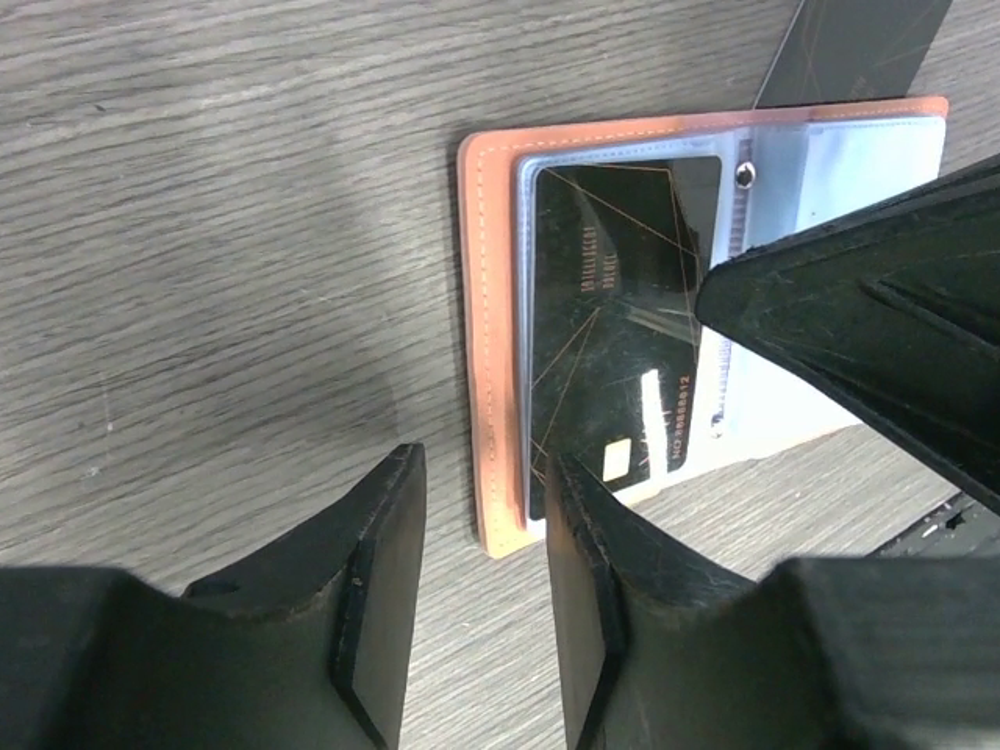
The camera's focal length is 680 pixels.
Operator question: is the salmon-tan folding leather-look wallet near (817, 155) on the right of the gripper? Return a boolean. True
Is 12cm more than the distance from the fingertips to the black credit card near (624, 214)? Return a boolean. True
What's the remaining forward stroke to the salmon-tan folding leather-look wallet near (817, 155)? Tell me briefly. Around 7.5cm forward.
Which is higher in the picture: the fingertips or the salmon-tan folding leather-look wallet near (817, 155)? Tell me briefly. The salmon-tan folding leather-look wallet near (817, 155) is higher in the picture.
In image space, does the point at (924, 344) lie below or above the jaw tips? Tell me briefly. In the image, the point at (924, 344) is above the jaw tips.
